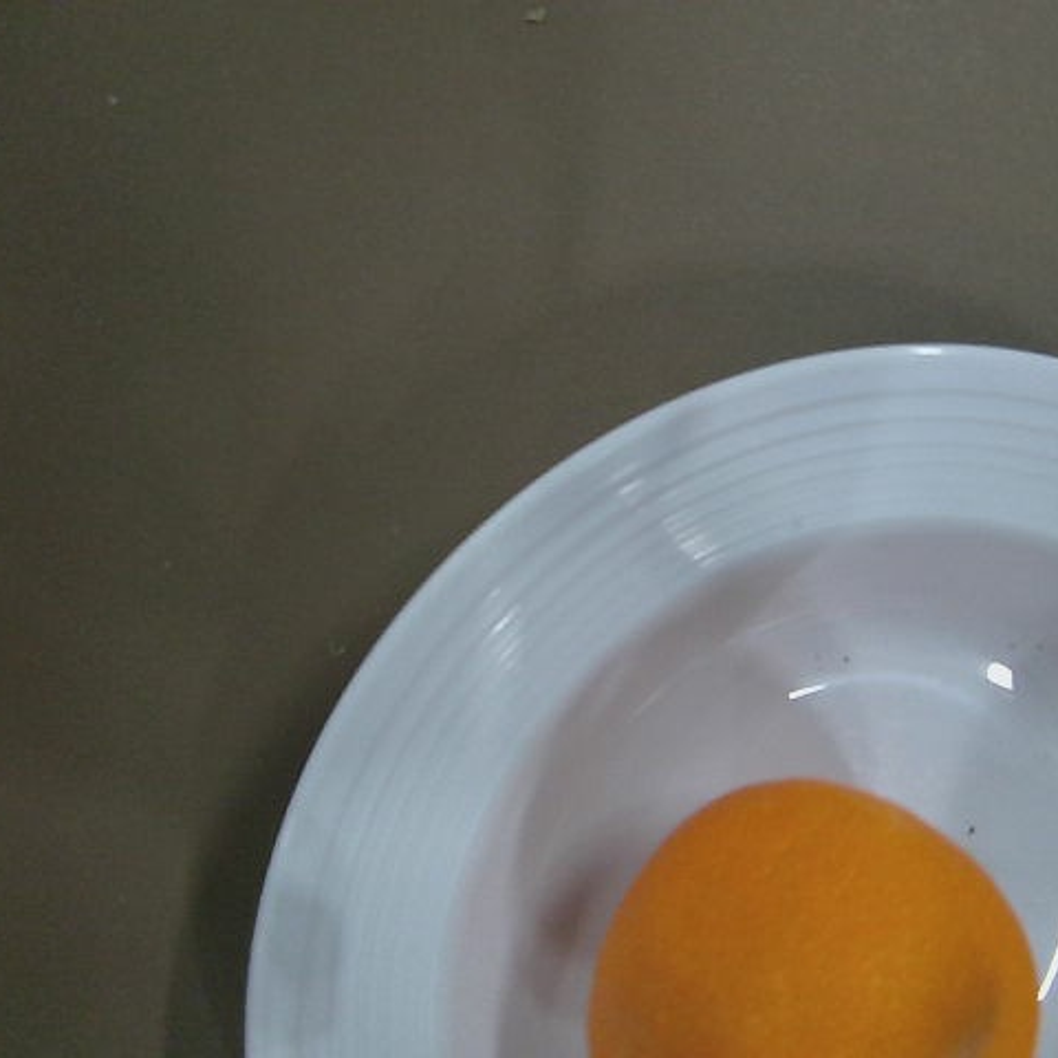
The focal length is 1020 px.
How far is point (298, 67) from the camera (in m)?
0.18
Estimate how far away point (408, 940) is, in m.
0.17
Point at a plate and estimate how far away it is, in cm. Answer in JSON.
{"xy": [990, 589], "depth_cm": 18.8}
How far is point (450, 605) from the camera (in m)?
0.16
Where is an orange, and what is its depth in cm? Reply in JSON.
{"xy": [805, 924], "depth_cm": 14.4}
